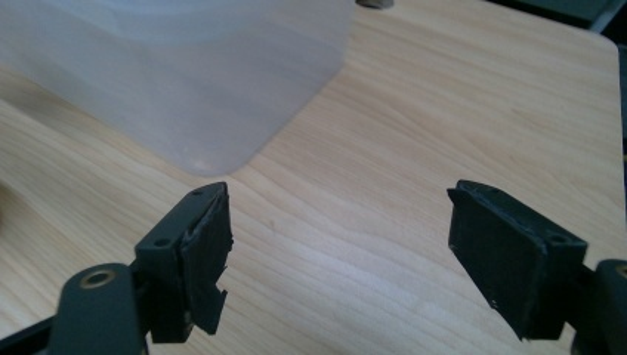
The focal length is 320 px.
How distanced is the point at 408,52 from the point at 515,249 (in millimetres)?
264

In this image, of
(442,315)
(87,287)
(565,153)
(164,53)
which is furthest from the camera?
(565,153)

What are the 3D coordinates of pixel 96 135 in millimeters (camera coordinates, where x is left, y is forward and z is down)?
(139, 206, -27)

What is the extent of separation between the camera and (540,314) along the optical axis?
2.62 inches

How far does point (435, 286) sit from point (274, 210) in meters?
0.094

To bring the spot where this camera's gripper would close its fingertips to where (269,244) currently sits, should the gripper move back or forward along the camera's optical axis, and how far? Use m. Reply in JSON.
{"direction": "forward", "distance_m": 0.058}

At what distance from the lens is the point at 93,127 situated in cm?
21.0

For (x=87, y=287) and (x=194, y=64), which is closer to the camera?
(x=87, y=287)

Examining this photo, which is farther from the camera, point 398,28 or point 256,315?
point 398,28

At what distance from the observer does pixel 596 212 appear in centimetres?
20.0

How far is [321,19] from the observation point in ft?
0.698

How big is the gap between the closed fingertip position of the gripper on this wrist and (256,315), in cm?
7.6

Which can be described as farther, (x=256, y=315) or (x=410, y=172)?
(x=410, y=172)

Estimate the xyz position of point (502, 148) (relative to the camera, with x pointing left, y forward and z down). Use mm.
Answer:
(-134, 227, -21)

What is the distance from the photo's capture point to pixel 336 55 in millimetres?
252

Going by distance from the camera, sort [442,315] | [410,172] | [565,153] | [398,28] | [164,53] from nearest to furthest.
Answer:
[164,53], [442,315], [410,172], [565,153], [398,28]

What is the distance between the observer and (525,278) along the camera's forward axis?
6.8 centimetres

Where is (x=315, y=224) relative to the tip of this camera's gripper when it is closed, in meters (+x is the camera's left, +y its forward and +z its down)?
(0.007, 0.068, 0.019)

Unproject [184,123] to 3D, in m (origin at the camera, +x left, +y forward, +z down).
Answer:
(0.064, 0.160, -0.027)

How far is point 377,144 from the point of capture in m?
0.221

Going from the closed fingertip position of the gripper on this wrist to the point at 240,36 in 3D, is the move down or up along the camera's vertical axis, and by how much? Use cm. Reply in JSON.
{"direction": "up", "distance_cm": 7.6}

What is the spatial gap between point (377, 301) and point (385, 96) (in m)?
0.159

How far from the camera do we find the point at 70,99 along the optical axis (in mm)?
218

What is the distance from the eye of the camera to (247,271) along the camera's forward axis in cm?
16.1

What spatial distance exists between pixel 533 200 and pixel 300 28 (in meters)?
0.181

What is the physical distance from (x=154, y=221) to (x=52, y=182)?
6.8 cm

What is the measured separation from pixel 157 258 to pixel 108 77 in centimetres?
13.6
